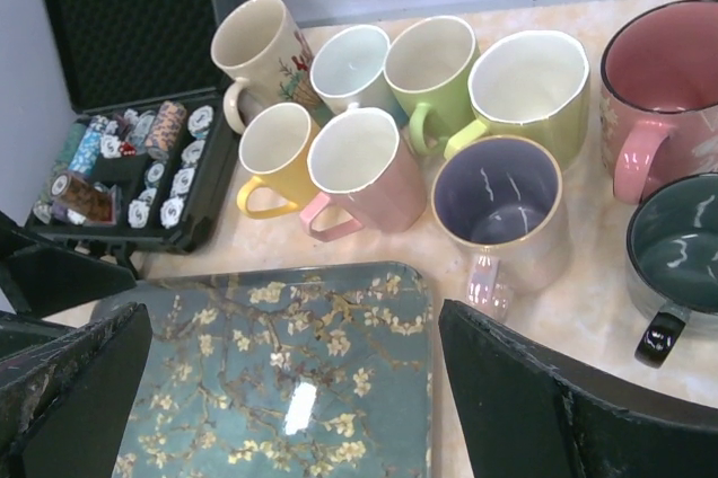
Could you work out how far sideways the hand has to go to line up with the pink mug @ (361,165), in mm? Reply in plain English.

Centering the tool tip on the pink mug @ (361,165) calls for a sideways translation of 54 millimeters to the right.

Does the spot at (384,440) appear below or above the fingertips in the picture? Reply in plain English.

In the picture, the spot at (384,440) is below the fingertips.

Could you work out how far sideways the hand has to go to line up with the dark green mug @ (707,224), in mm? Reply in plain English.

Centering the tool tip on the dark green mug @ (707,224) calls for a sideways translation of 287 millimeters to the right.

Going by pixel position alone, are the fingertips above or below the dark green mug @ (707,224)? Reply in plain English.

The fingertips appear below the dark green mug @ (707,224) in the photo.

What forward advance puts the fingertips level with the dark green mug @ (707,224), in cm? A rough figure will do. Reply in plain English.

In the pointing direction, the distance still to close between the jaws and the dark green mug @ (707,224) is 15 centimeters.

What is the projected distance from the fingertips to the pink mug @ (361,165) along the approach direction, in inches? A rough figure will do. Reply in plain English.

Along where the gripper points, the separation between its tips and the pink mug @ (361,165) is 10 inches.

